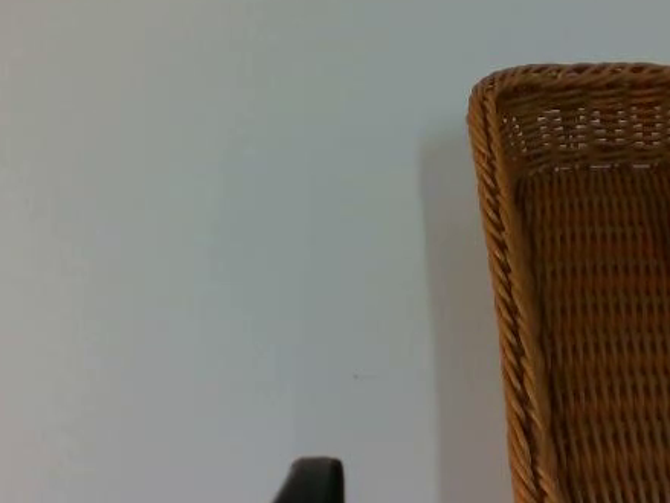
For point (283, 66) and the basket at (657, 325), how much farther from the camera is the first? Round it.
approx. 17 cm
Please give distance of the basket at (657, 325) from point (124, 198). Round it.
approx. 31 cm
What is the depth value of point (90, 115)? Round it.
approx. 61 cm
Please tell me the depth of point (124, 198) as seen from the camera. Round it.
approx. 56 cm
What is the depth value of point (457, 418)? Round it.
approx. 45 cm
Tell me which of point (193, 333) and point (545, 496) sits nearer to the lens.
point (545, 496)
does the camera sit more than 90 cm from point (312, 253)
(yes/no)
no
